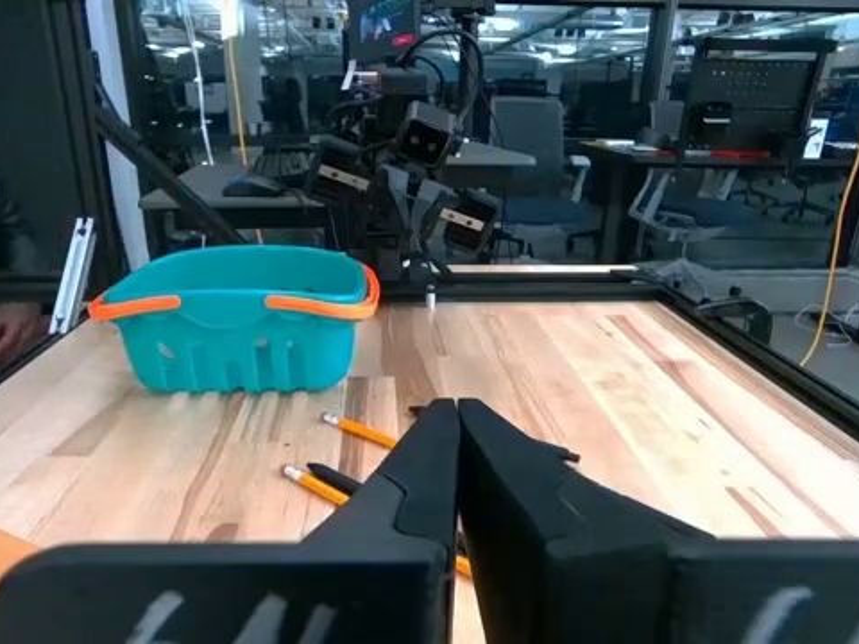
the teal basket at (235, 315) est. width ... 21.2 centimeters
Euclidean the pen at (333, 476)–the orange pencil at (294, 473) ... 2.8 centimeters
